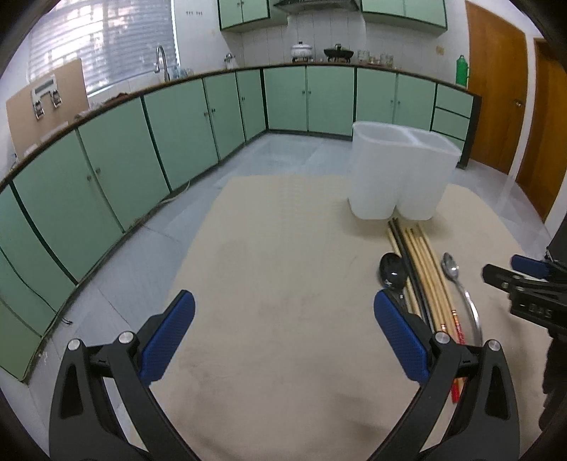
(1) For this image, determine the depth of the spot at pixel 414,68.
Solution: The depth of the spot at pixel 414,68 is 1509 mm.
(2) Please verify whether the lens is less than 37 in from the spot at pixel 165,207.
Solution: no
